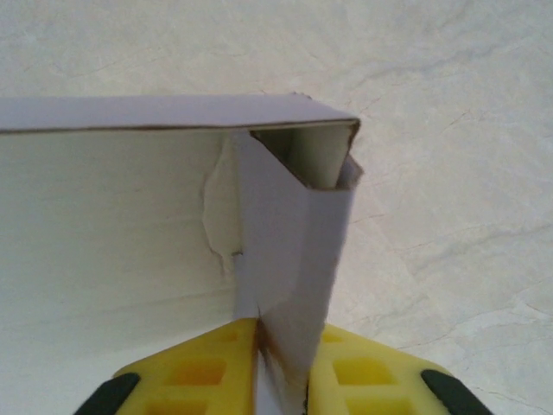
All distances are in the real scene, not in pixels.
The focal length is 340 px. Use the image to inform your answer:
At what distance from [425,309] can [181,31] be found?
1.065 feet

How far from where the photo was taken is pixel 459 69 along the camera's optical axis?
305mm

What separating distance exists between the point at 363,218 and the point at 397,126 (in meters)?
0.09

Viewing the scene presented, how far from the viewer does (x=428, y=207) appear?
0.30 m

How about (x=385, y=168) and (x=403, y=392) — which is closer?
(x=403, y=392)

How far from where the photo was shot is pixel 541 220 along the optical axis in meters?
0.30

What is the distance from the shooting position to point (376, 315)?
0.30 metres

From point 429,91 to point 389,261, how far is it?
157 mm

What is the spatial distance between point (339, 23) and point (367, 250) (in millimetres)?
203

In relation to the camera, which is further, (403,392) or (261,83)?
(261,83)

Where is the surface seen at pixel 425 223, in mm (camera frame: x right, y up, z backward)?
(136, -13, -300)

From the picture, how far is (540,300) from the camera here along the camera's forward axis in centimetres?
30.3

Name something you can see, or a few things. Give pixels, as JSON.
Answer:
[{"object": "box", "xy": [294, 251]}]

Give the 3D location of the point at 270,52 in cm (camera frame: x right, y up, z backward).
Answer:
(-0.2, 13.8, -29.8)

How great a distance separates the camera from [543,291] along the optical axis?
0.995 ft

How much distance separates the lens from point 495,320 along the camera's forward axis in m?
0.30

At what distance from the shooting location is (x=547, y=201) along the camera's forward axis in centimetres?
30.6

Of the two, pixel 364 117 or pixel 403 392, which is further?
pixel 364 117
